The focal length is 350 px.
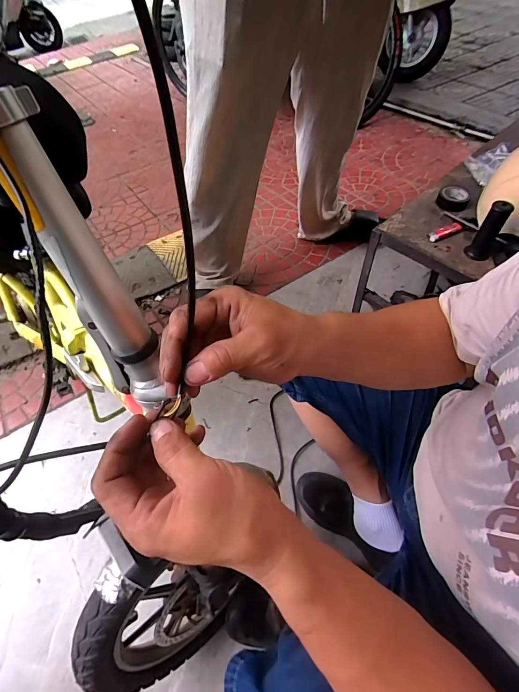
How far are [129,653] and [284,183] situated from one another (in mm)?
1660

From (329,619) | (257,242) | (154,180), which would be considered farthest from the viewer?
(154,180)

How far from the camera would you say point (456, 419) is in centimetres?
45.1

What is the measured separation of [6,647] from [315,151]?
1.326m

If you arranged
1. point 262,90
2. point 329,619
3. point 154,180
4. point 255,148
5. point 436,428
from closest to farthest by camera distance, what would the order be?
point 329,619 < point 436,428 < point 262,90 < point 255,148 < point 154,180

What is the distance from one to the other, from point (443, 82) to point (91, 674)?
9.491 feet

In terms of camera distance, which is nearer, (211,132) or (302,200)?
(211,132)

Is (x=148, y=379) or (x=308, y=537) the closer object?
(x=308, y=537)

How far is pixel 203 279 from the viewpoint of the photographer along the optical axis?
3.560 ft

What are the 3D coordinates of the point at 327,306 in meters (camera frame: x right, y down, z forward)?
(0.221, -0.129, 1.134)

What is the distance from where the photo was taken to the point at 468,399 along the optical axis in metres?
0.469

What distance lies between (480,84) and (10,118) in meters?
2.784

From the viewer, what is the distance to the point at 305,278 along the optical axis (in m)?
1.187

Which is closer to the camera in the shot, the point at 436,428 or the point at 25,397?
the point at 436,428

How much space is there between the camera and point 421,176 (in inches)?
61.40

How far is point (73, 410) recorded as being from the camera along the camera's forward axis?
0.942 meters

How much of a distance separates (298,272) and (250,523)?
106.6 centimetres

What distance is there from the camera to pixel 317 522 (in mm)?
761

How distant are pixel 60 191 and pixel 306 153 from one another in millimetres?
878

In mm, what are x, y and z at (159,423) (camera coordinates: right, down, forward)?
(-73, 57, 255)

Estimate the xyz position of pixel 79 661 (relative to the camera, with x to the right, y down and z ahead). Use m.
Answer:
(-0.232, 0.407, 0.450)

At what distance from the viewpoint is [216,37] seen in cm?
57.2

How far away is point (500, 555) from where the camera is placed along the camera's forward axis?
0.278 meters
